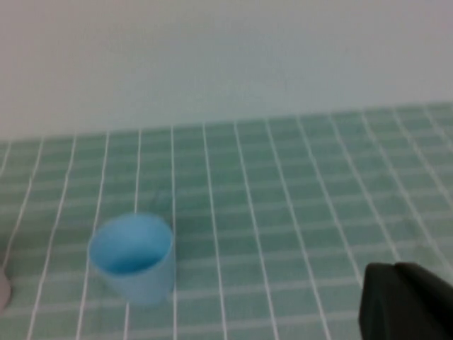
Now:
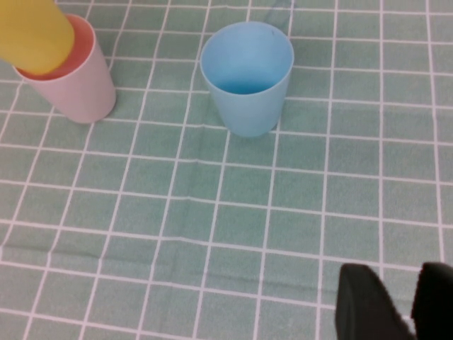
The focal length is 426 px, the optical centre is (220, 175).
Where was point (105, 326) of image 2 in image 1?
out of view
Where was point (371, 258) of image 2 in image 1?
out of view
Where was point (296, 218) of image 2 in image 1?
out of view
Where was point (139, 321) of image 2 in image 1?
out of view
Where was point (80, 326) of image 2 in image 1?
out of view
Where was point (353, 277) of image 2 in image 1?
on the gripper
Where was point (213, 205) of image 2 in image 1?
out of view
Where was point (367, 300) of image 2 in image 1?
on the gripper
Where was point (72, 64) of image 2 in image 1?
out of view
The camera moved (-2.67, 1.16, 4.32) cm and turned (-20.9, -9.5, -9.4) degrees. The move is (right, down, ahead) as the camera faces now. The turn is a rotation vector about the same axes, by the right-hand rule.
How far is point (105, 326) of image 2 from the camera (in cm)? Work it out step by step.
Same point in image 1: out of view, so can't triangulate
Estimated depth ≈ 36.6 cm
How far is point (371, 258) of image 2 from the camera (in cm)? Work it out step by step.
Same point in image 1: out of view, so can't triangulate
Estimated depth ≈ 36.6 cm
